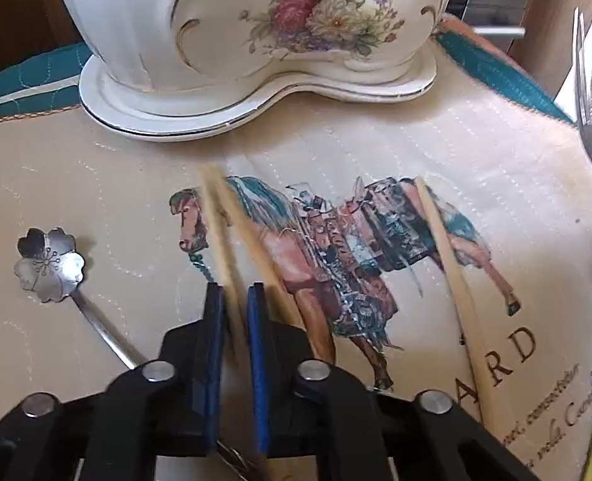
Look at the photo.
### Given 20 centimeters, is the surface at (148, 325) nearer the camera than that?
yes

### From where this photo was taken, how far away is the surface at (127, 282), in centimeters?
12.8 centimeters

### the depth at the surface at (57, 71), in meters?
0.178 meters

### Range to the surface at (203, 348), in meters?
0.089 meters

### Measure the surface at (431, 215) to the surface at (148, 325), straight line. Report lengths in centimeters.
12.1 centimeters

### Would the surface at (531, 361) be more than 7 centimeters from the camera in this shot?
yes

